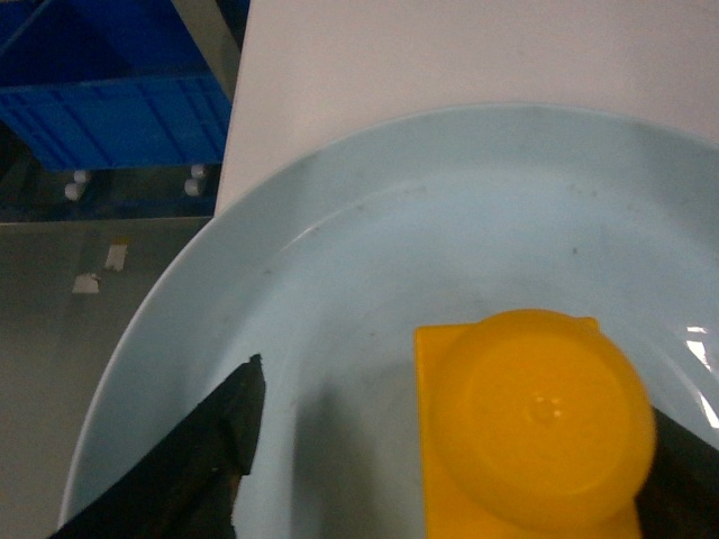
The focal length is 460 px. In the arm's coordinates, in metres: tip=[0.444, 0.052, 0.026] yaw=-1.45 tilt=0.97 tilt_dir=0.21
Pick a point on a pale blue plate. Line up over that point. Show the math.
Pale blue plate: at (371, 225)
Where the gripper would land: (406, 381)
Error right in the image: about -0.008 m
Error up in the image: about 0.045 m
Image right, in the arm's axes = (cos(yaw), sin(yaw)) = (cos(-1.45), sin(-1.45)) = (0.121, -0.993)
Image up, in the arm's axes = (-sin(yaw), cos(yaw)) = (0.993, 0.121)
Move = error right * image right + error up * image up = -0.008 * (0.121, -0.993) + 0.045 * (0.993, 0.121) = (0.044, 0.013) m
Goal = tip + move = (0.444, 0.052) + (0.044, 0.013) = (0.488, 0.065) m
Length of the move = sqrt(0.044^2 + 0.013^2) = 0.046 m
Lined up to begin with (within 0.02 m)? 0.046 >= 0.02, so no
